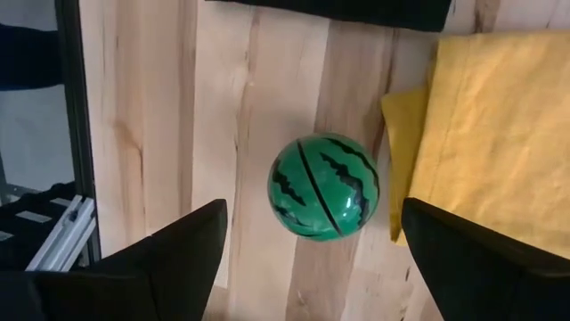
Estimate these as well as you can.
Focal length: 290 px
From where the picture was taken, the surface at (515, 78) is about fifteen centimetres away.
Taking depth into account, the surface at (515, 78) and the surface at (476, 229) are eleven centimetres apart.
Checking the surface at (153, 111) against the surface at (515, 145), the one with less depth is the surface at (515, 145).
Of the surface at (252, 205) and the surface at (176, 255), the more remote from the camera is the surface at (252, 205).
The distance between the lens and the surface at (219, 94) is nineteen centimetres.
